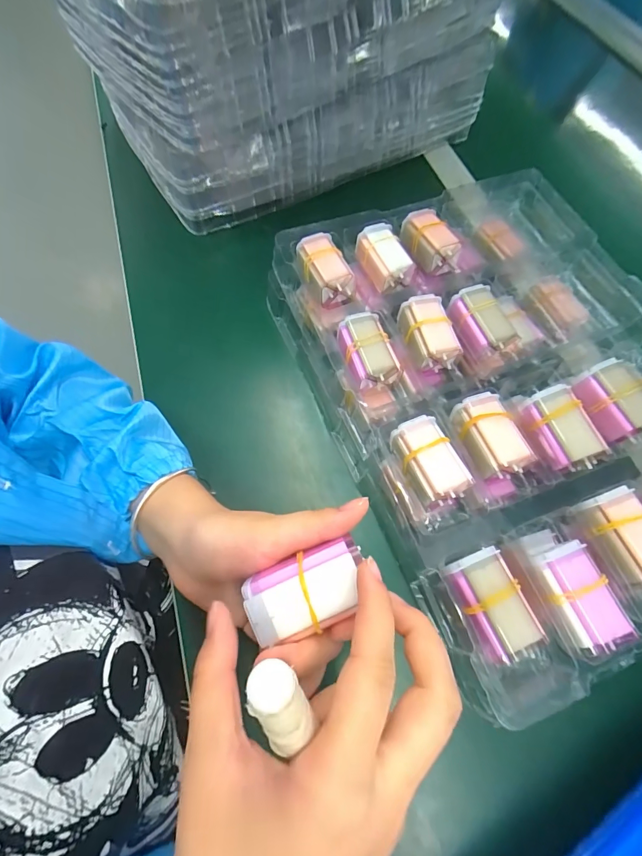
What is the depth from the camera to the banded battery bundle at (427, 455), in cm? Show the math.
Edge pixels: (403, 422), (453, 499)
Physical span across the view ≈ 6.6 cm
Span in pixels = √((453 - 403)² + (499 - 422)²) = 92 px
Focal length ≈ 390 px
Depth = focal length × physical span / span in pixels = 390 × 6.6 / 92 = 28.0 cm
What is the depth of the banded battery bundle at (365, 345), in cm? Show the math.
Edge pixels: (354, 314), (386, 385)
Physical span across the view ≈ 6.4 cm
Span in pixels = √((386 - 354)² + (385 - 314)²) = 78 px
Depth = focal length × physical span / span in pixels = 390 × 6.4 / 78 = 32.0 cm
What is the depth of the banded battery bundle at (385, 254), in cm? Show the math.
Edge pixels: (364, 227), (402, 287)
Physical span across the view ≈ 6.5 cm
Span in pixels = √((402 - 364)² + (287 - 227)²) = 71 px
Depth = focal length × physical span / span in pixels = 390 × 6.5 / 71 = 35.7 cm
